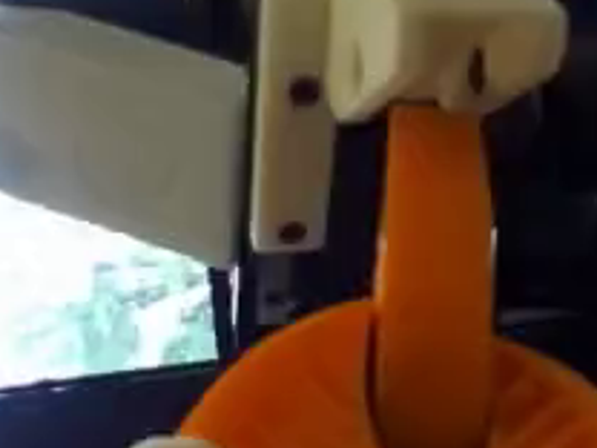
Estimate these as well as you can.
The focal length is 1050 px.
the little orange wedge seen at (437, 251) depth value - 7.0 inches
which farther the surface at (4, 262) or the surface at (477, 300) - the surface at (4, 262)
the little orange wedge seen at (437, 251) ↔ the surface at (475, 374) distance - 0.9 inches
the surface at (475, 374) distance from viewpoint - 6.7 inches
